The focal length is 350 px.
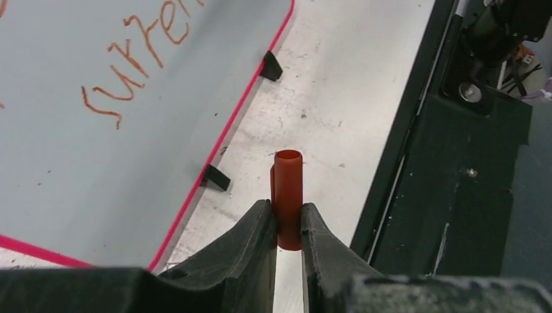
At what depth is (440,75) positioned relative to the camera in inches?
17.12

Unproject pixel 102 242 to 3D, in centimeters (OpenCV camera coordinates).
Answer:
(-12.2, 6.1, 25.3)

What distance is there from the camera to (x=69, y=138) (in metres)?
0.22

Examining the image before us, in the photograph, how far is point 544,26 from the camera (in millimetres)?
358

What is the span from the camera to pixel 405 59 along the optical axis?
1.447ft

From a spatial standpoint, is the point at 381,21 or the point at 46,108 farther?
the point at 381,21

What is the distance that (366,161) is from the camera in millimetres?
382

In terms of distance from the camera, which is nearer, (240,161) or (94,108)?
(94,108)

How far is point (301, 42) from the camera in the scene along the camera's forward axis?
429 millimetres

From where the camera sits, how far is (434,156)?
394 millimetres

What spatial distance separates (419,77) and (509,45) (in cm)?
11.0

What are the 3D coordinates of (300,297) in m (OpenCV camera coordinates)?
(0.023, 0.131, 0.324)

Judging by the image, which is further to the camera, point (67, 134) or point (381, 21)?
point (381, 21)

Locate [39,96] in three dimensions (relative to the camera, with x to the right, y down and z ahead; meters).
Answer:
(-0.130, -0.033, 0.202)

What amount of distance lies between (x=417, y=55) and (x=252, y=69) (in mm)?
223

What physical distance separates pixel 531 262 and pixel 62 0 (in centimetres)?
47.2

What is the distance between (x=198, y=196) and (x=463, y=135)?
1.026ft

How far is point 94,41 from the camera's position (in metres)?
0.22

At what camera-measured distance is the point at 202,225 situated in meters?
0.34

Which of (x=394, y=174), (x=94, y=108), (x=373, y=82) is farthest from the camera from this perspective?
(x=373, y=82)

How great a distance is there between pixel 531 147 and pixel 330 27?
0.29 m

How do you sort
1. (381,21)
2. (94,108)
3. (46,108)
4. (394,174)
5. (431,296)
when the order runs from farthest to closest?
1. (381,21)
2. (394,174)
3. (94,108)
4. (46,108)
5. (431,296)

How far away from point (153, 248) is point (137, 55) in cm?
15.3
